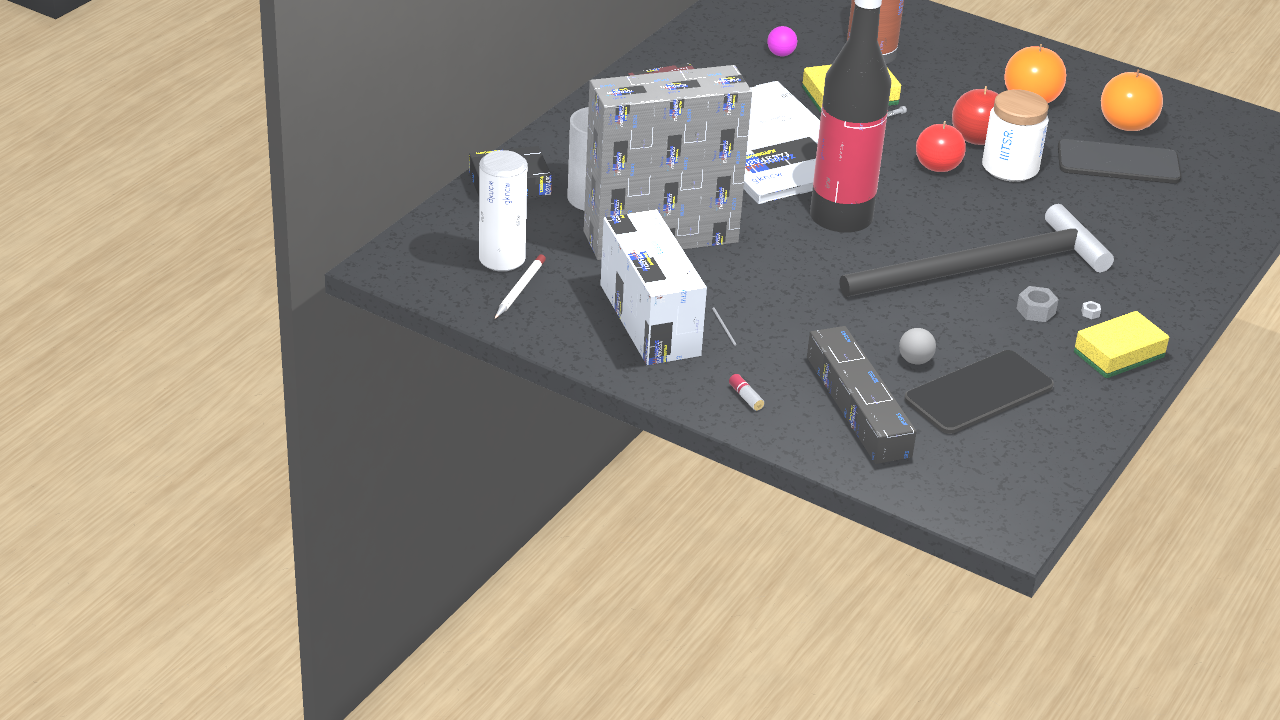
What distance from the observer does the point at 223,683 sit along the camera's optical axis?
3.046 meters

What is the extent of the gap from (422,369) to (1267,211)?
1.079 metres

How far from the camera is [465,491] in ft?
10.080

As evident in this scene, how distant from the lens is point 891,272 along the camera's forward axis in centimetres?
249.2

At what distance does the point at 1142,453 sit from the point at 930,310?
120.1 centimetres

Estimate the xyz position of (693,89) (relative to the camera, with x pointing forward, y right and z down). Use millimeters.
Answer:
(2441, 60, -301)

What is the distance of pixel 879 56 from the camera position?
2.484 metres

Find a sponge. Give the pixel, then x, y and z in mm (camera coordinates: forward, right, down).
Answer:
(1121, 344), at (2392, 525, -17)

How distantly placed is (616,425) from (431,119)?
916mm

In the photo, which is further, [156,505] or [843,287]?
[156,505]

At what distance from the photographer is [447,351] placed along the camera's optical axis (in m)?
2.882

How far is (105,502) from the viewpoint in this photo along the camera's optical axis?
3.336m

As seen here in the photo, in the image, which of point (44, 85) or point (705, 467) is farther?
point (44, 85)

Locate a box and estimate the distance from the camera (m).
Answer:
(861,395), 2.285 m

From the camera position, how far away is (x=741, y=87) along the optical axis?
2.450 m

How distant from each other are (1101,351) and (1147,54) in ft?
7.901

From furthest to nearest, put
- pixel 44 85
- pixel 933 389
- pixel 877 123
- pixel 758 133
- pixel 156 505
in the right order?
1. pixel 44 85
2. pixel 156 505
3. pixel 758 133
4. pixel 877 123
5. pixel 933 389

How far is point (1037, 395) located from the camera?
2.355m

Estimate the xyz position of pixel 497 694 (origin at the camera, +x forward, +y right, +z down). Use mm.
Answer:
(3055, -199, 466)
